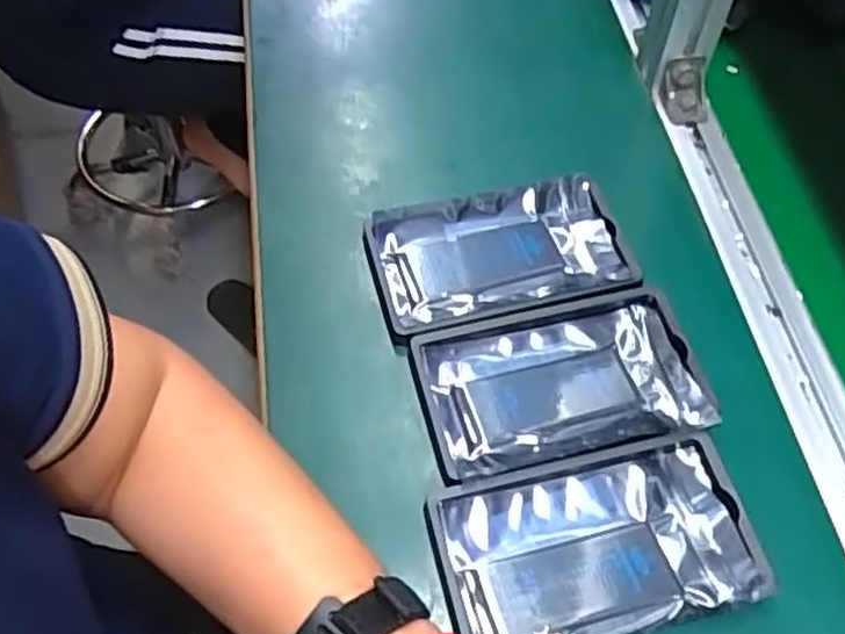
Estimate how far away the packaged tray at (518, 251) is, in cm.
52.2
